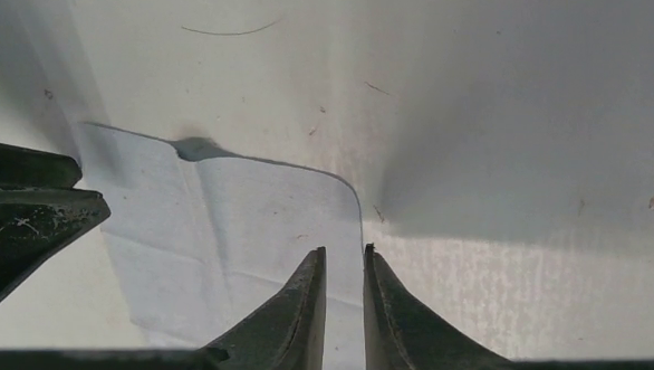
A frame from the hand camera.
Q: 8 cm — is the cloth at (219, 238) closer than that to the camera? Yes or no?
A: No
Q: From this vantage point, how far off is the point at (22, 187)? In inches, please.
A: 6.7 in
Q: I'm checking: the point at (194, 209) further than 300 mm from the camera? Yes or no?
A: No
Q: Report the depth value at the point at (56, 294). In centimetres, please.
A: 28.5 cm
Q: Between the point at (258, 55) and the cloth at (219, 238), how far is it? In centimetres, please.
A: 8.1 cm
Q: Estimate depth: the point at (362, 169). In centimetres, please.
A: 15.0 cm
